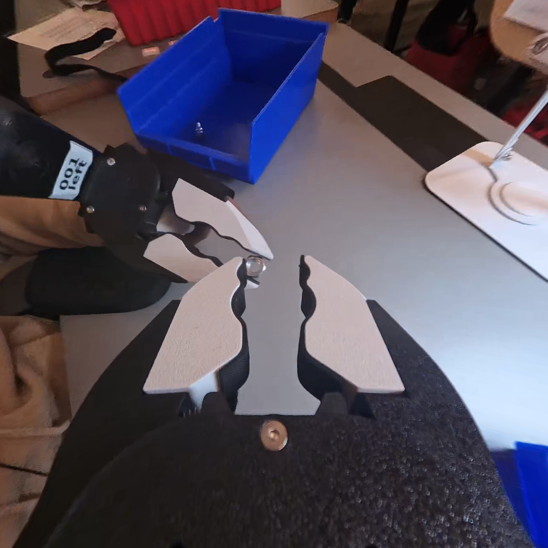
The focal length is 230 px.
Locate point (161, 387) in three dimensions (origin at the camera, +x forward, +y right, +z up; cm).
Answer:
(6.3, -3.1, -3.1)

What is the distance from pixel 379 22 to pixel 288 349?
10.923ft

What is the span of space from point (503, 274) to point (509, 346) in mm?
90

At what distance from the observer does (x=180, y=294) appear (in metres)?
0.292

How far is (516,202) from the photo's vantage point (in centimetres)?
31.5

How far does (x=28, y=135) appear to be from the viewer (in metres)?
0.112

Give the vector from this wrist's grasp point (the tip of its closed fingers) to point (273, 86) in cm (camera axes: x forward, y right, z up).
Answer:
(33.5, -0.1, 38.3)

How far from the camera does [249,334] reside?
26.6 centimetres

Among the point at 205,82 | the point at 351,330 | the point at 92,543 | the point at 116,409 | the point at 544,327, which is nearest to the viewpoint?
the point at 92,543

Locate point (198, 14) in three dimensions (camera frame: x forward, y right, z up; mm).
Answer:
(529, -174, 598)

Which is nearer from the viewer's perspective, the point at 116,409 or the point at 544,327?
the point at 116,409

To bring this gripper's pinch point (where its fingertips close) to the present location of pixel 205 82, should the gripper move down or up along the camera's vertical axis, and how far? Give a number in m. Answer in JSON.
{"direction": "up", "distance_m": 0.357}

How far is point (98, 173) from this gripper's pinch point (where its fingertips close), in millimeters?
152

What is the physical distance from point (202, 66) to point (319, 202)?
347 mm

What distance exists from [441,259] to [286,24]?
0.462 metres

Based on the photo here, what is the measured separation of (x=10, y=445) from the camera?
0.191m

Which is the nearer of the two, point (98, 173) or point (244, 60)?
point (98, 173)

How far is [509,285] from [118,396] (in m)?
0.392

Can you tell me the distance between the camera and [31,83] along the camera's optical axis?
475mm

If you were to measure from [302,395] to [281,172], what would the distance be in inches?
12.74

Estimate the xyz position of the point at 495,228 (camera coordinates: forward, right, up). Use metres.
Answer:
(0.308, 0.297, 0.061)

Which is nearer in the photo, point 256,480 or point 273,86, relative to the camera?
point 256,480

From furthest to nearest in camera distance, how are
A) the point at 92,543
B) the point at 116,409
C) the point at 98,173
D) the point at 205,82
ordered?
the point at 205,82
the point at 98,173
the point at 116,409
the point at 92,543

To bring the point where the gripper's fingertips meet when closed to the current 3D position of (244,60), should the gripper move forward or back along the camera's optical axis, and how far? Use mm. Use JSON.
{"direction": "forward", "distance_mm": 319}

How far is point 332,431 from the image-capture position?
0.050 meters

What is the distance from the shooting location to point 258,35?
420mm

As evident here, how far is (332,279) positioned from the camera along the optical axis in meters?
0.106
